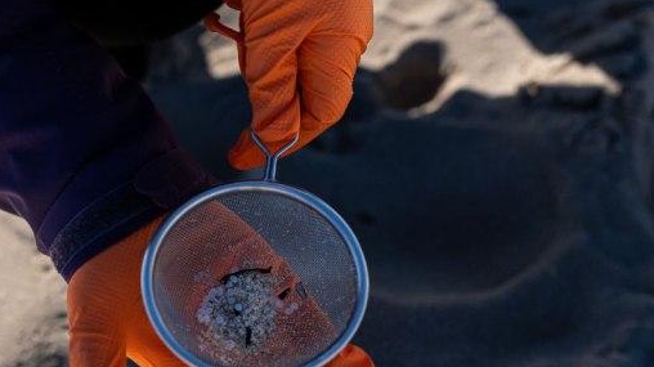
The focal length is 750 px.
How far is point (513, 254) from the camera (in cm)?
55.9
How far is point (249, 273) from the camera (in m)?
0.431
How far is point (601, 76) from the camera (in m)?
0.605
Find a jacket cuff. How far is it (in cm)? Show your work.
Location: (121, 209)
Edges: (46, 253), (198, 165)
Size in the image = sqrt((198 - 46)^2 + (253 - 165)^2) = 176 px
Actual size ≈ 9.4 cm
Distance from the camera = focal length * actual size / size in the image = 750 * 9.4 / 176 = 40.1 cm
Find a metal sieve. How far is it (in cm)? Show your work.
Location: (254, 282)
Edges: (146, 305), (364, 259)
Size in the image = sqrt((364 - 146)^2 + (305 - 259)^2) = 223 px
Actual size ≈ 12.7 cm
Distance from the camera = focal length * actual size / size in the image = 750 * 12.7 / 223 = 42.7 cm
